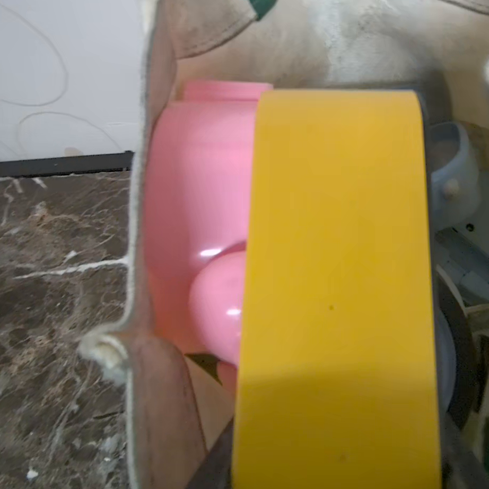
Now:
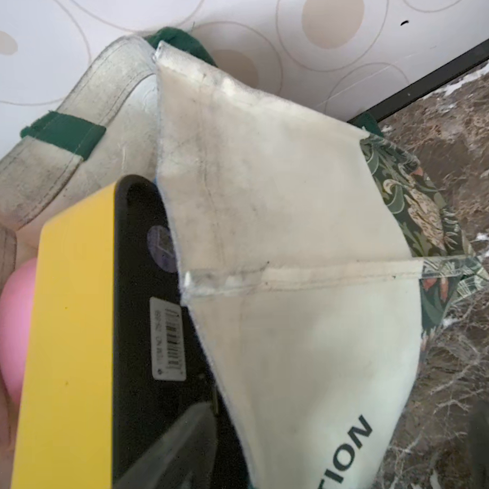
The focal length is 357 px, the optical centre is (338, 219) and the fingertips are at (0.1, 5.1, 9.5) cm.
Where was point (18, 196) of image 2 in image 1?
[199, 18]
